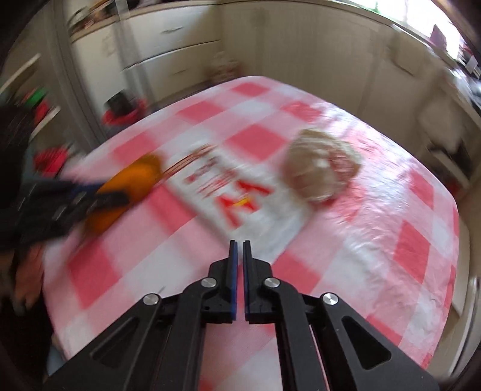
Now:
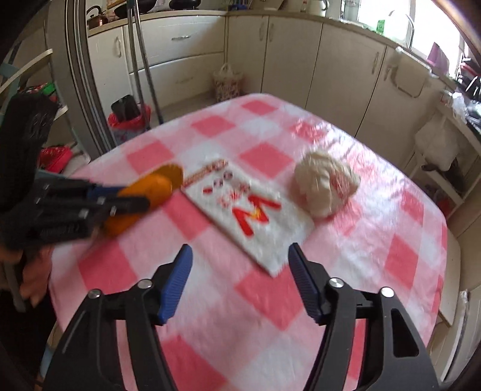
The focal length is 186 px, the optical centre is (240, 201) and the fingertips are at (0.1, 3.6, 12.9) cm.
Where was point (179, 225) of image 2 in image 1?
[162, 218]
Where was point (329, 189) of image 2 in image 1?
[326, 170]
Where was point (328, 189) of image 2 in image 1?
[325, 169]
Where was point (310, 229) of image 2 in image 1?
[308, 215]
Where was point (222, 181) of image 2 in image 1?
[206, 168]
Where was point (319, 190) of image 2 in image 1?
[314, 172]
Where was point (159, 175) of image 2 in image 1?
[139, 167]
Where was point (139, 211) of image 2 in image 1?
[120, 206]
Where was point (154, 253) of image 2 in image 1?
[137, 249]
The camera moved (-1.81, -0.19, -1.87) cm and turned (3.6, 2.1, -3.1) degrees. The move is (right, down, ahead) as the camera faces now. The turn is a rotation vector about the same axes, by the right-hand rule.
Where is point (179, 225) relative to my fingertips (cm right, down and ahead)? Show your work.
Match in image 1: (162, 218)
Lens distortion: too large to triangulate
Depth by eye ≈ 16.4 cm
Right of the camera ≈ -5.6 cm
Down from the camera ≈ 2.2 cm
Offset = (right, down, depth) - fingertips = (-5.6, 2.2, 16.4) - (0.1, 3.6, 12.9) = (-5.7, -1.4, 3.5) cm
Between the fingers? no
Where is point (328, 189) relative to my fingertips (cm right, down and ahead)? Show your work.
Match in image 1: (325, 169)
Lens distortion: too large to triangulate
Depth by eye ≈ 16.1 cm
Right of the camera ≈ 8.3 cm
Down from the camera ≈ -1.2 cm
Offset = (right, down, depth) - fingertips = (8.3, -1.2, 16.1) - (0.1, 3.6, 12.9) = (8.2, -4.8, 3.2) cm
Between the fingers? no
